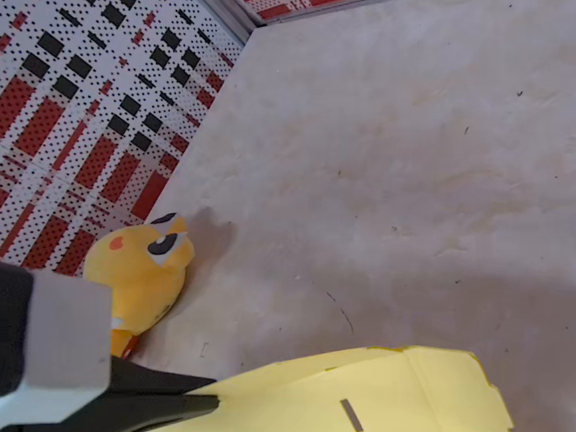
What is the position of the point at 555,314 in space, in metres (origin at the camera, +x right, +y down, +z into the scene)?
(0.156, 0.054, 0.229)

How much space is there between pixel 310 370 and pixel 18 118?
55.2 cm

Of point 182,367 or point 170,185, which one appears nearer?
point 182,367

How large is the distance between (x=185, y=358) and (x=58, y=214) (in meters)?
0.307

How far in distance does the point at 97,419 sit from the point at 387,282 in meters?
0.203

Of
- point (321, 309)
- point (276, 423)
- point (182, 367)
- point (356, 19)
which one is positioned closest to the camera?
point (276, 423)

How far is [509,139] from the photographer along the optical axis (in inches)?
12.30

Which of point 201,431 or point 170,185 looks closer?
point 201,431

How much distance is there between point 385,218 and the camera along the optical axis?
0.361m

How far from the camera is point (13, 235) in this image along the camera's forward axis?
638 mm

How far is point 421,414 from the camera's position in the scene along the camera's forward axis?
19.9 centimetres

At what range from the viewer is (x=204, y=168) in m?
0.616

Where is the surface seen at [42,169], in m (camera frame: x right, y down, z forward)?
(-0.287, -0.048, 0.650)

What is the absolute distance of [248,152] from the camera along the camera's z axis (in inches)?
22.17

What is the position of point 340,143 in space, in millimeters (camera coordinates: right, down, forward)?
(56, -66, 450)

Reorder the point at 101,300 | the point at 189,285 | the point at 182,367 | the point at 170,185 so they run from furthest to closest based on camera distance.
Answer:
1. the point at 170,185
2. the point at 189,285
3. the point at 182,367
4. the point at 101,300

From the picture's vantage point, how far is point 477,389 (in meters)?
0.174

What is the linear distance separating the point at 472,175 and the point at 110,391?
261mm

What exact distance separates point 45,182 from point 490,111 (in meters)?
0.550

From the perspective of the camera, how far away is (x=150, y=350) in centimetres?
50.0

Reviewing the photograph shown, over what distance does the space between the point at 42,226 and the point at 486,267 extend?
56.9cm

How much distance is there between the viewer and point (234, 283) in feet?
1.499

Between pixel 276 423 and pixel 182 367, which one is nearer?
pixel 276 423
